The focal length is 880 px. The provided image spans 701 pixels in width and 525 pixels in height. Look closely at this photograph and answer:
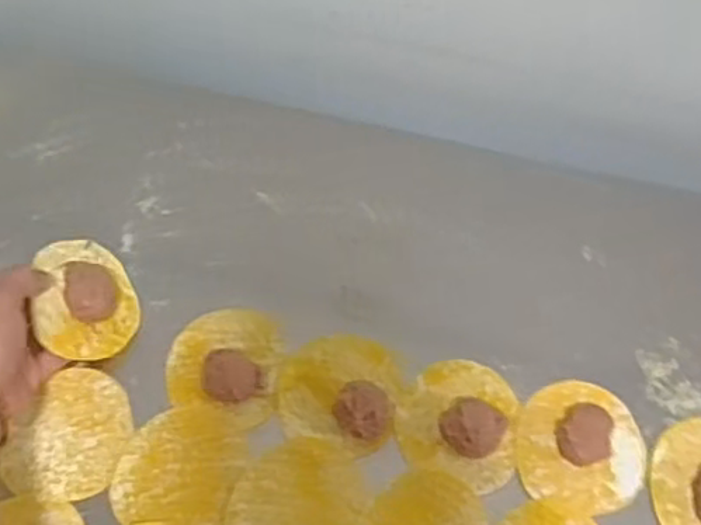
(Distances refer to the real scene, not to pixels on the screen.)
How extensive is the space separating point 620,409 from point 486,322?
10.5 cm

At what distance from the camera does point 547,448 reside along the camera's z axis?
55.4 cm

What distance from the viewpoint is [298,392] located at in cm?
57.1

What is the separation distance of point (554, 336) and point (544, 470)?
0.099 metres

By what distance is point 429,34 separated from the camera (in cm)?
87.2

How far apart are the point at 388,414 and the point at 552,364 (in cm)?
12.0

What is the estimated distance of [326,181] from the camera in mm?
661

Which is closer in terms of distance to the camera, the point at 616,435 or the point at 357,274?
the point at 616,435

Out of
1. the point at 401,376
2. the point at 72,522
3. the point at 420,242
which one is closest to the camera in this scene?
the point at 72,522

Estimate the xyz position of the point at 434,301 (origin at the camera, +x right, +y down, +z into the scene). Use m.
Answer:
(0.059, 0.027, 0.619)

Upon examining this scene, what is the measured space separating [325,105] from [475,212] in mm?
275

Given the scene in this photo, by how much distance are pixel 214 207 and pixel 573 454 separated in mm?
306

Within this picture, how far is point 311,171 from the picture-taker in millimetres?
666

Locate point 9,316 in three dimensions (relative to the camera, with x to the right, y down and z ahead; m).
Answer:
(-0.194, 0.031, 0.496)

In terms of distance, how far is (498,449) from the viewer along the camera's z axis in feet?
1.819

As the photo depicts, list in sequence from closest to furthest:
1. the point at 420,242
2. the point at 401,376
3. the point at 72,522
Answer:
the point at 72,522 → the point at 401,376 → the point at 420,242

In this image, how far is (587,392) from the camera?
1.887 feet

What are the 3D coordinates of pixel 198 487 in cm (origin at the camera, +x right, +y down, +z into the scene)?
(-9.3, 13.9, 53.8)

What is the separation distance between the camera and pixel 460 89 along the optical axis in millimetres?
875

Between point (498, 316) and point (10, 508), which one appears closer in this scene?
point (10, 508)

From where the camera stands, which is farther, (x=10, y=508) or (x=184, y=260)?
(x=184, y=260)

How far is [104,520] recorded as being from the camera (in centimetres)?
52.9

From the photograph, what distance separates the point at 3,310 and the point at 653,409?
0.406m
